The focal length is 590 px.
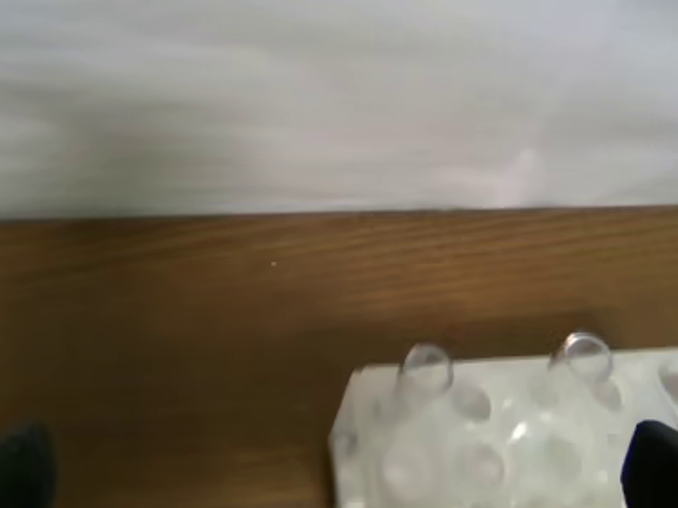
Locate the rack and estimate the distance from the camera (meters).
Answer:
(563,449), 0.220 meters

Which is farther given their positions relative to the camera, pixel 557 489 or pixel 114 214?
pixel 114 214

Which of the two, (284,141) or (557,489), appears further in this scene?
(284,141)

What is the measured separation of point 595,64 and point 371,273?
165 millimetres

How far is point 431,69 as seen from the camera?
0.285m

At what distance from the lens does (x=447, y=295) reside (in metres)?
0.349

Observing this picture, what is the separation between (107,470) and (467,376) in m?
0.177

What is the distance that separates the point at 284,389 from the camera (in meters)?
0.310

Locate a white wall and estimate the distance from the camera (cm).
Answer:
[348, 38], 26.5 cm

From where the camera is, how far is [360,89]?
29.1 cm

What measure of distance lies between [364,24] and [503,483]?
19.7cm

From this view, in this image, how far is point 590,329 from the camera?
349 millimetres

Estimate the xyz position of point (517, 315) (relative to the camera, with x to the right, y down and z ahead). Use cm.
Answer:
(10.6, 3.6, 34.8)

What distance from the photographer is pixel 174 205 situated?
0.354 metres

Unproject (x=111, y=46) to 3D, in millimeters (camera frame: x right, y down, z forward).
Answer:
(-101, -92, 255)

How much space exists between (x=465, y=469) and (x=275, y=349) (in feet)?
0.451

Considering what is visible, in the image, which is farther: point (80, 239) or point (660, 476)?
point (80, 239)

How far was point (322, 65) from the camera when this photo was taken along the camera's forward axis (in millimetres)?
276

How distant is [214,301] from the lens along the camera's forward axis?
333 mm
